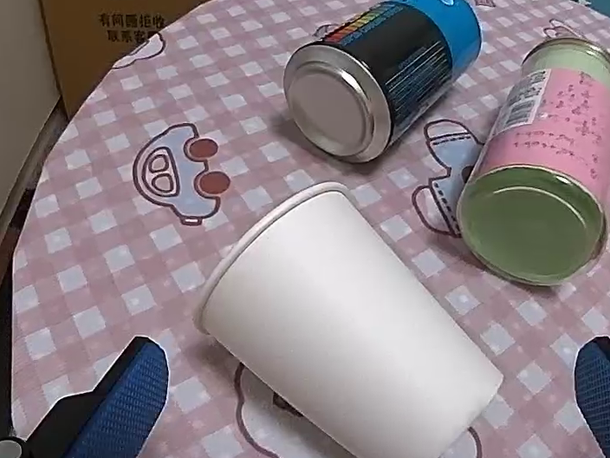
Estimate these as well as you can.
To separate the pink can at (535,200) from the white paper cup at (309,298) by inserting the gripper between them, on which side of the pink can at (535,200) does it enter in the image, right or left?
Left.
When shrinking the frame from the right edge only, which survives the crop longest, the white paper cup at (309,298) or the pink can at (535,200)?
The white paper cup.
